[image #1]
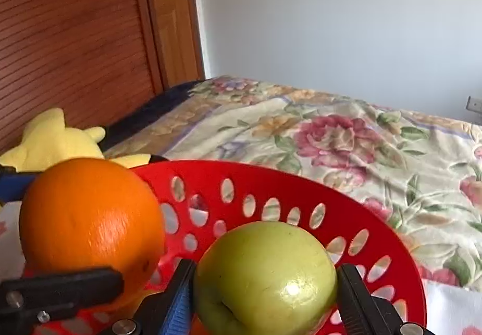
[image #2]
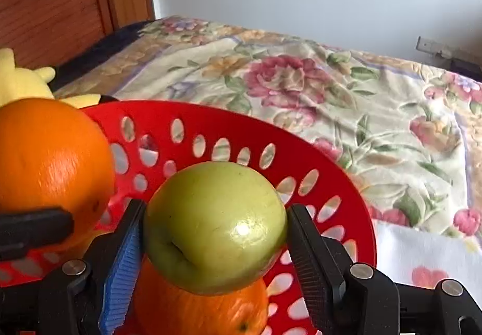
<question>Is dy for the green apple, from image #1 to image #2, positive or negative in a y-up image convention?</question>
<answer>Positive</answer>
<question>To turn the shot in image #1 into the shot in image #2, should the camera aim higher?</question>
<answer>No</answer>
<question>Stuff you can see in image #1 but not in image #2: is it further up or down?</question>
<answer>Up</answer>
